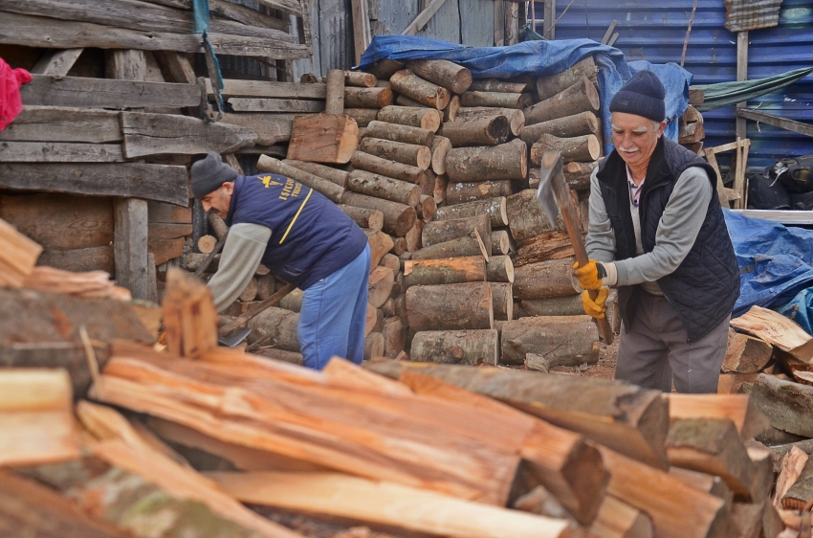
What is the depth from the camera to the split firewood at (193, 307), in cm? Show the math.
Opposite edges: (182, 269), (193, 357)
Real span across the line of sight ≈ 22.5 cm
Span in pixels = √((193 − 182)² + (357 − 269)²) = 89 px
Focal length ≈ 690 px
Depth = focal length × real span ÷ span in pixels = 690 × 22.5 ÷ 89 = 174.4 cm
